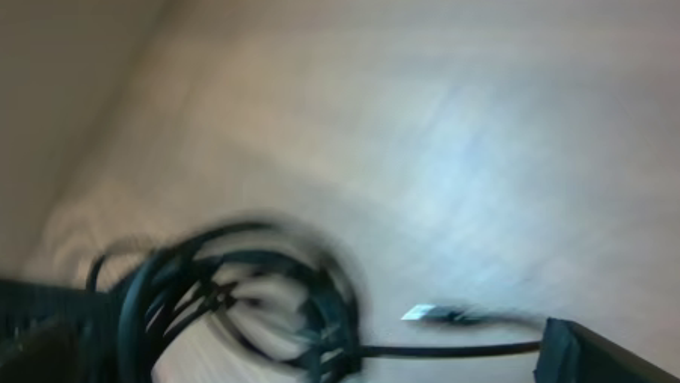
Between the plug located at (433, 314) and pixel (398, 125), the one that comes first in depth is the plug located at (433, 314).
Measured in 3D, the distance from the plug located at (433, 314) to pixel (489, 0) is 21.2 cm.
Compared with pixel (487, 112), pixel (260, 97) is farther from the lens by 17.8 cm.
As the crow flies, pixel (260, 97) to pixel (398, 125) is 18.6 cm.
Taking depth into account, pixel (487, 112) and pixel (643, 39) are 8.7 cm apart.
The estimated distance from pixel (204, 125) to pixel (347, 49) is 20.1 cm.
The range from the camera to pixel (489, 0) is 33.2 cm.
